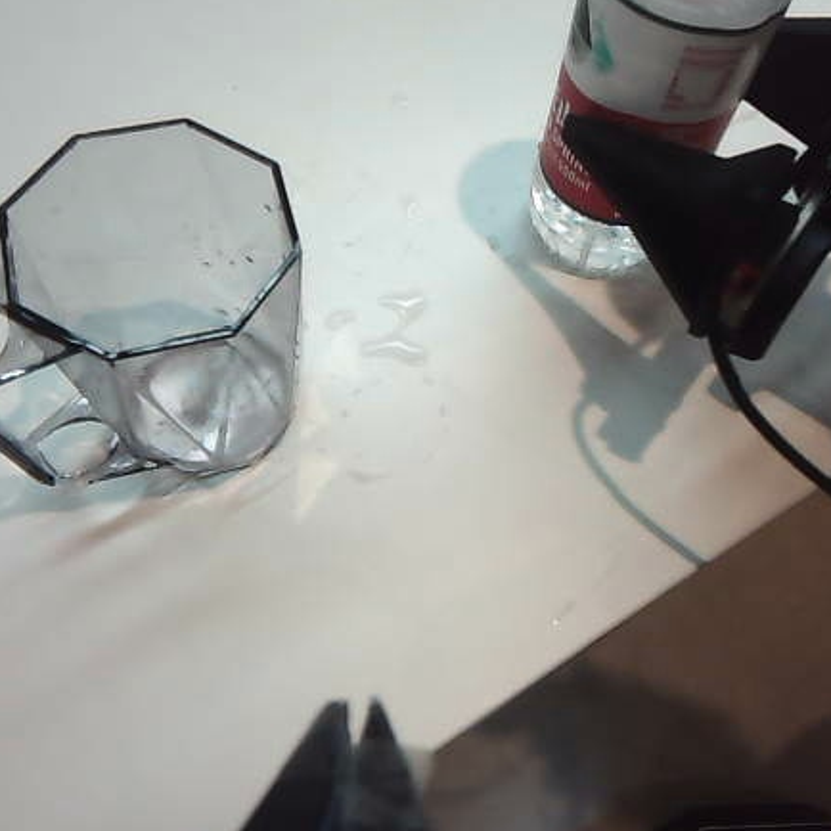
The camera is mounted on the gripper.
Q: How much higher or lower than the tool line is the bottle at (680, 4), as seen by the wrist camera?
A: 5.4cm up
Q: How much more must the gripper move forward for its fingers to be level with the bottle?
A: 20.8cm
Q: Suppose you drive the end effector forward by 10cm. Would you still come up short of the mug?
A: Yes
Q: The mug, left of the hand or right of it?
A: Left
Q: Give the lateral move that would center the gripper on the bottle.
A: 7.6cm right
